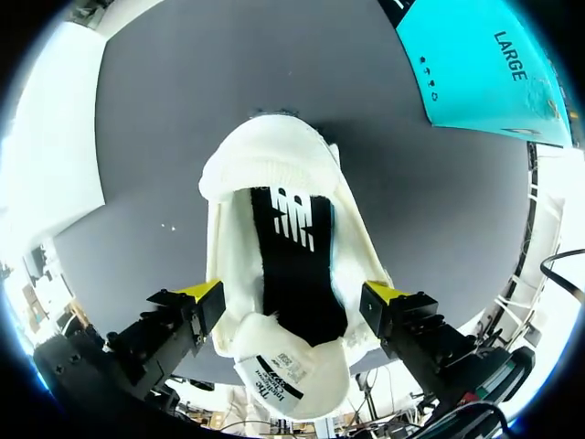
Looking at this photo, what's the depth of point (186, 273), in m? about 0.193 meters
From where this photo was taken, how far away is point (189, 84), in m? about 0.140 meters
the camera and point (449, 190) less than 0.07 meters apart? no
From point (189, 84), how far is point (396, 178), in m? about 0.230 meters
How far does point (390, 190) lie from the point of view of this shot, in m? about 0.175 meters
In this picture, how far from the camera is point (396, 178), in m? about 0.171 meters
